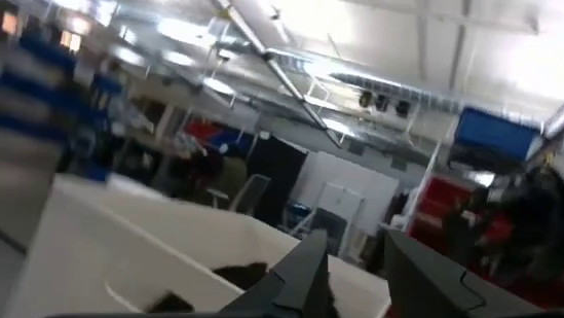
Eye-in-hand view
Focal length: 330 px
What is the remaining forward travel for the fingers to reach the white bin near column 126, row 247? around 9.6 centimeters
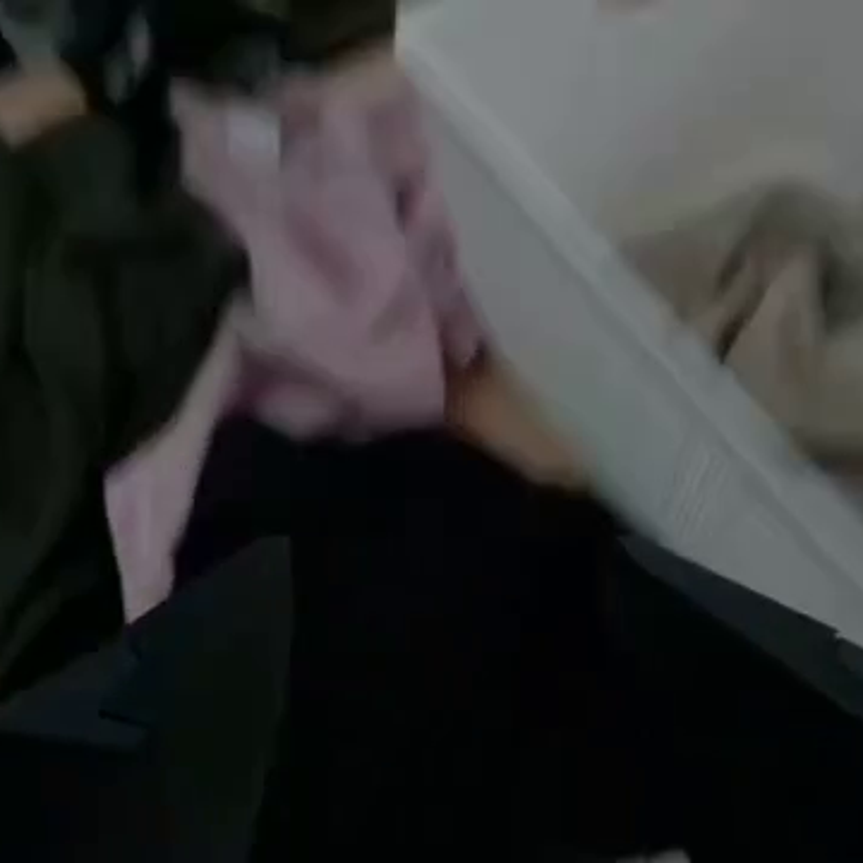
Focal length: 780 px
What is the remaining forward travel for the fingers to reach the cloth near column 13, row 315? around 32.9 centimeters
